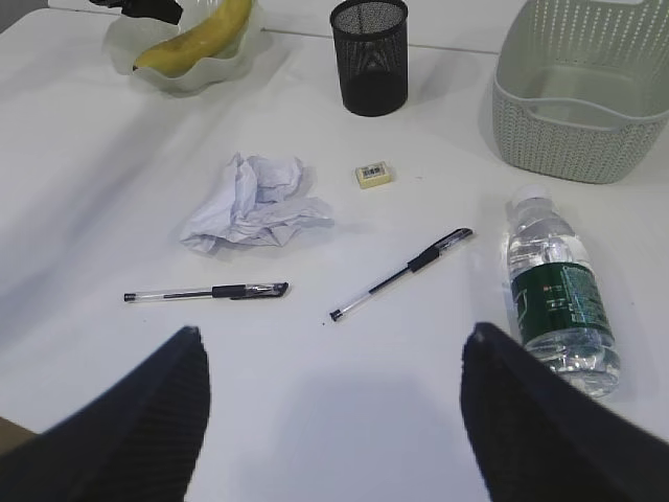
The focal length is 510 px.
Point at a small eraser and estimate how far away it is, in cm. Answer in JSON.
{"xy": [372, 175], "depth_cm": 52.5}
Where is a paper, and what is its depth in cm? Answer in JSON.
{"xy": [256, 209], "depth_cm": 46.4}
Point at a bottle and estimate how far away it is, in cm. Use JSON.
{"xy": [562, 323], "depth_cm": 34.6}
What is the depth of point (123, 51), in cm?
68.8
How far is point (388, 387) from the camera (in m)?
0.39
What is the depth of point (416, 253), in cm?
46.8
